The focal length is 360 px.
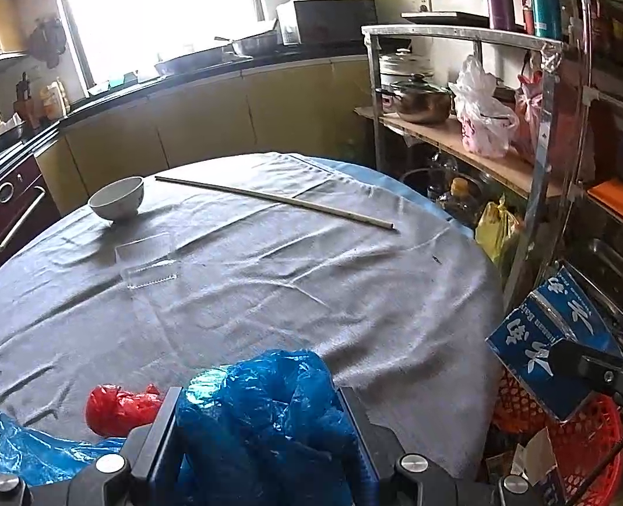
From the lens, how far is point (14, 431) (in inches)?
3.81

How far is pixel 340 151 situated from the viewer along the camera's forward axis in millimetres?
1740

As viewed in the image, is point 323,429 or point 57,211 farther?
point 57,211

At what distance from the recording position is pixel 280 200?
23.10 inches

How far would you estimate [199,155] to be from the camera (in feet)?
5.127

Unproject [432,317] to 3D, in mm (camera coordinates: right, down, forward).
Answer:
(124, 62, 346)

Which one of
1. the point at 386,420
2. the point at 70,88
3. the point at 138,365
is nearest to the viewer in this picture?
the point at 386,420

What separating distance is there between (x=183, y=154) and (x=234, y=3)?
3.697ft

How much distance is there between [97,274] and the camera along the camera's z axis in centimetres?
47.3

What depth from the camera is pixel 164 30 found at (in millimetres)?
1715

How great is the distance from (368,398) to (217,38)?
1.899m

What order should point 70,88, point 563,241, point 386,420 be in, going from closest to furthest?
point 386,420
point 563,241
point 70,88

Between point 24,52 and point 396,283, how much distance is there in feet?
7.373

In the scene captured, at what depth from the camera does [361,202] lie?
21.84 inches

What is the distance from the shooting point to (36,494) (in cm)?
5.1

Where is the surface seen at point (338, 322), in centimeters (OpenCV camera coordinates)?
(2.8, 6.9, 35.6)

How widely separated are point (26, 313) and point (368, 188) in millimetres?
574

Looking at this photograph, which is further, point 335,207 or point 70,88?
point 70,88

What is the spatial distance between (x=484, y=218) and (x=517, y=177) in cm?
20.0

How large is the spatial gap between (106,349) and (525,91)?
2.894 feet

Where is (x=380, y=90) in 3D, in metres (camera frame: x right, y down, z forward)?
(0.222, -0.496, 1.003)

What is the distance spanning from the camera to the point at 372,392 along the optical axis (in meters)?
0.284

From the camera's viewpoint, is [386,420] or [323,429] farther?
[386,420]
